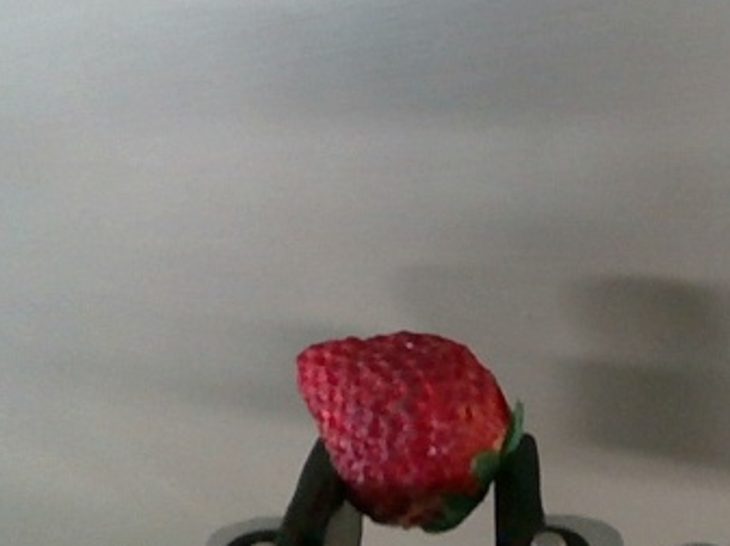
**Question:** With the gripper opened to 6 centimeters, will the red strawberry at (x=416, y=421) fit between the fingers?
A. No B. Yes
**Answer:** B

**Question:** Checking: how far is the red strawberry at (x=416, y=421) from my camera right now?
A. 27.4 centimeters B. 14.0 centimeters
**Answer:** B

